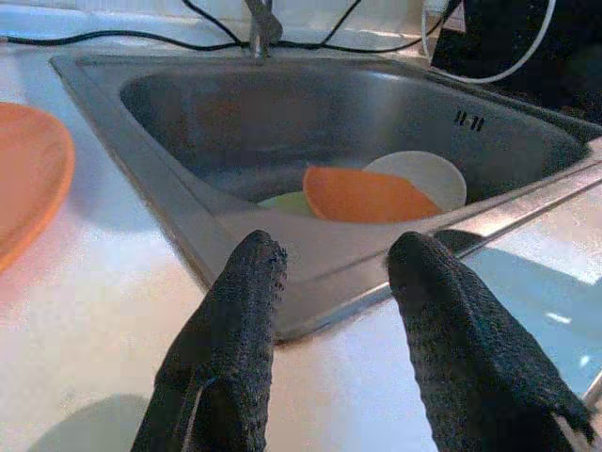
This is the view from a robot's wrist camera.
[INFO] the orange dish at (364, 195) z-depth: 19.6 in
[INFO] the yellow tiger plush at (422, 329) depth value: can't see any yellow tiger plush
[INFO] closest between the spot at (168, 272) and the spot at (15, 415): the spot at (15, 415)
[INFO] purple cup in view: no
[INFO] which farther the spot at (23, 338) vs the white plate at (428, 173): the white plate at (428, 173)
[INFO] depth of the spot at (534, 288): 7.8 in
